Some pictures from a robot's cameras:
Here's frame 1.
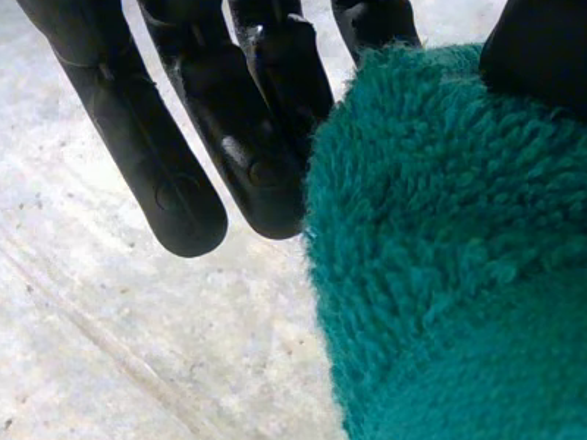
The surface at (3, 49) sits 42.1 inches from the camera.
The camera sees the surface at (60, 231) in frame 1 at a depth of 33.0 inches.
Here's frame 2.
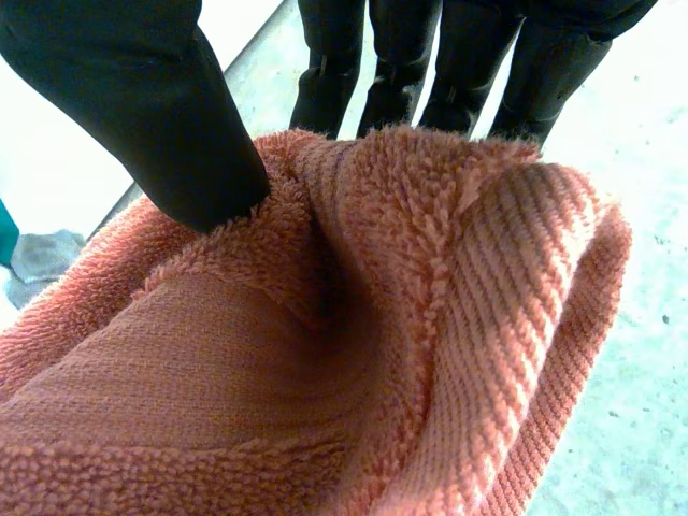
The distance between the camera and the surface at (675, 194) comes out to 24.4 inches.
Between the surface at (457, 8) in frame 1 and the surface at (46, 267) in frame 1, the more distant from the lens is the surface at (457, 8) in frame 1.
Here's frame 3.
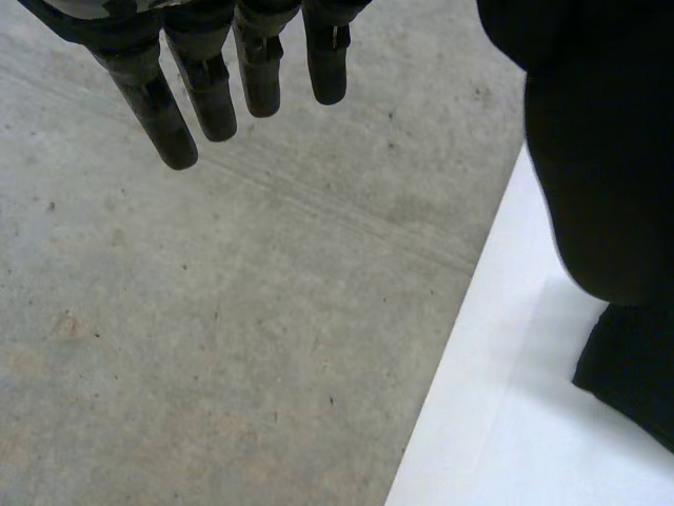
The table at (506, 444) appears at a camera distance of 11.0 inches.
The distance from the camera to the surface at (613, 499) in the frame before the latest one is 22.3 inches.
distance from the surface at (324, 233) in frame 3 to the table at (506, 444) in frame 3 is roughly 11.6 inches
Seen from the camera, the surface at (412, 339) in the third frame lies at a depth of 19.2 inches.
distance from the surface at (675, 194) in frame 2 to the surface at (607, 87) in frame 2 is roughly 8.0 inches
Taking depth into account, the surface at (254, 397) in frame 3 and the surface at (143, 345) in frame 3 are 5.5 inches apart.
